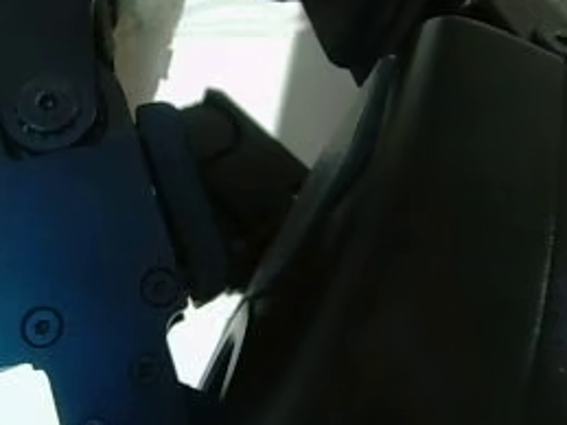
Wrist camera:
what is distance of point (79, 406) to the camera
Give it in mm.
70 mm
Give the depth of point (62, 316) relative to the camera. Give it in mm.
71 mm
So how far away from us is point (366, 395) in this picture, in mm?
57 mm
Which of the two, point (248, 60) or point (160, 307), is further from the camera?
Point (248, 60)
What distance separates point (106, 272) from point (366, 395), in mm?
31 mm
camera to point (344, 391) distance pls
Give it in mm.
58 mm
